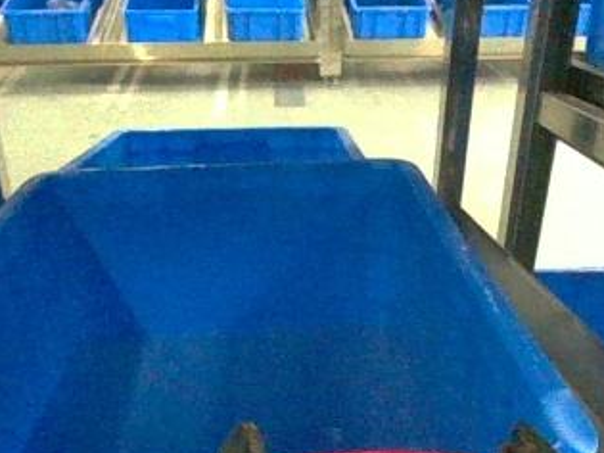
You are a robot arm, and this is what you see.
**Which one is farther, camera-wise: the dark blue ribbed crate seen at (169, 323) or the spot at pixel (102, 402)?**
dark blue ribbed crate seen at (169, 323)

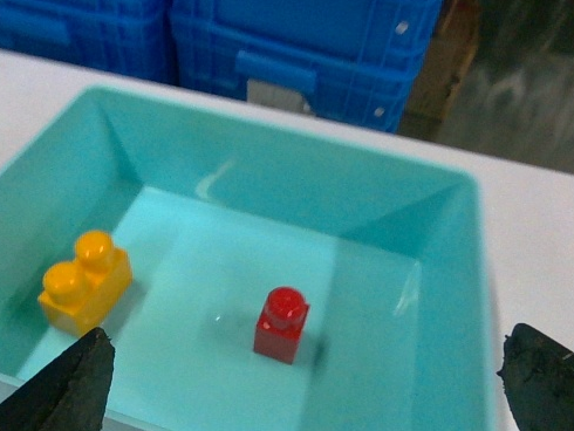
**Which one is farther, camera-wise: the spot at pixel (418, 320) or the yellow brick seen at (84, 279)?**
spot at pixel (418, 320)

